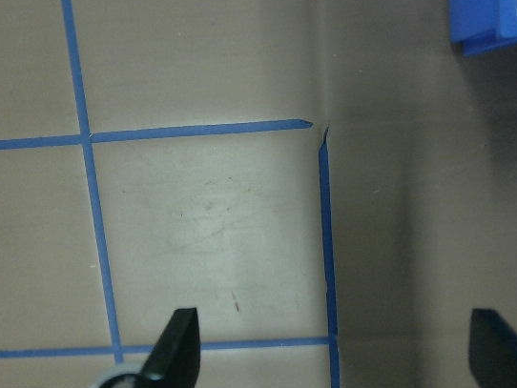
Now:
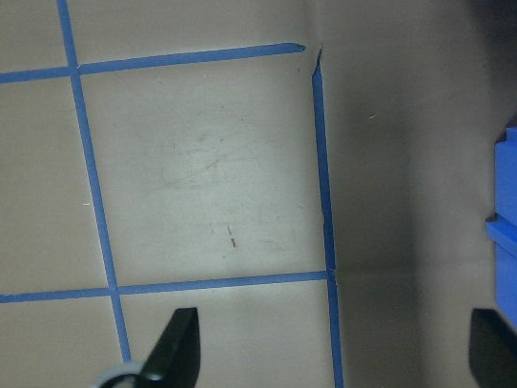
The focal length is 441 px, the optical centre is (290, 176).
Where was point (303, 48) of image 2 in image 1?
[311, 124]
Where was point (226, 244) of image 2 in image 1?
[230, 308]
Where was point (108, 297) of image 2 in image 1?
[111, 356]
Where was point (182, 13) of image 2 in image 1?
[194, 88]
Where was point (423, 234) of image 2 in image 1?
[423, 304]
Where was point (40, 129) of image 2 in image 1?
[51, 193]
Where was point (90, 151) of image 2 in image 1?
[99, 215]
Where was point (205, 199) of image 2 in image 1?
[210, 265]
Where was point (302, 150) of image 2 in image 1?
[307, 220]
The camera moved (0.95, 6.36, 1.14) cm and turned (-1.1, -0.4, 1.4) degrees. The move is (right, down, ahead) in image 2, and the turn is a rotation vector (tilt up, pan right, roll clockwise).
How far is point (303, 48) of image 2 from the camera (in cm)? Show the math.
In image 1: (311, 124)
Lens distortion: small
With the camera's turn undone = (311, 124) rotated by (1.1, 0.4, -1.4) degrees = (313, 115)
Shift in y = 115 − 48 = 67 px
Pixels from centre = 115 − 176 = -61 px
Depth = (focal length × move down − pixels from centre × move ahead) / shift = (441 × 6.36 − (-61) × 1.14) / 67 = (2804.76 − (-69.54)) / 67 = 2874.3 / 67 = 42.9 cm
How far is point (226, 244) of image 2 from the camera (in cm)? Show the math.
In image 1: (230, 308)
Lens distortion: small
With the camera's turn undone = (230, 308) rotated by (1.1, 0.4, -1.4) degrees = (237, 300)
Shift in y = 300 − 244 = 56 px
Pixels from centre = 300 − 176 = 124 px
Depth = (focal length × move down − pixels from centre × move ahead) / shift = (441 × 6.36 − 124 × 1.14) / 56 = (2804.76 − 141.36) / 56 = 2663.4 / 56 = 47.6 cm
